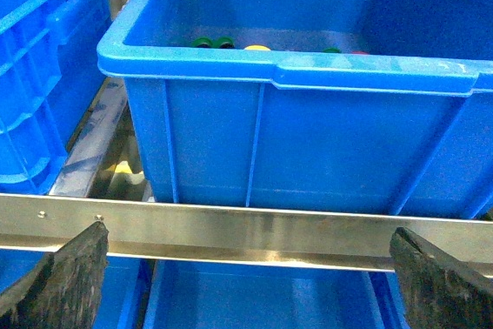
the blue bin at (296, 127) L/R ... right
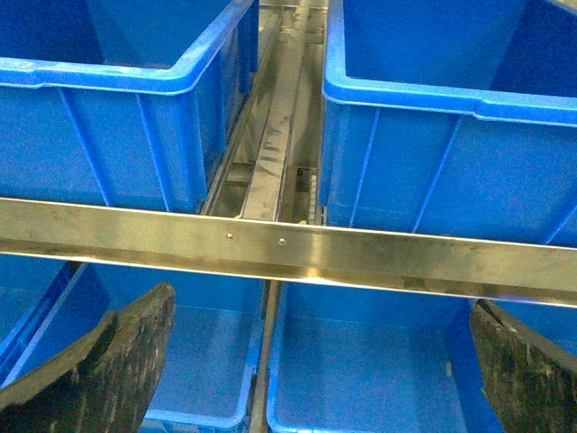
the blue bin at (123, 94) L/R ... left
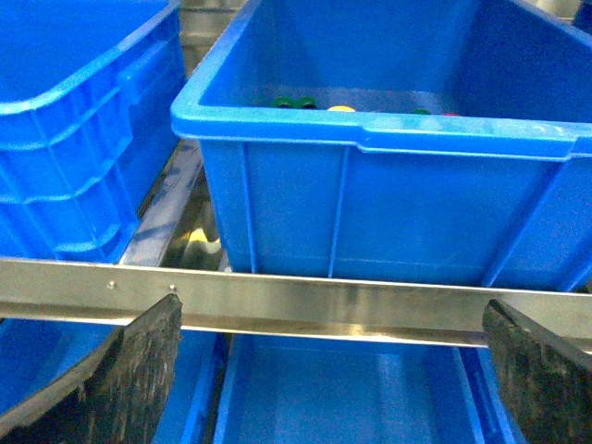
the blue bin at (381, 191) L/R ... right
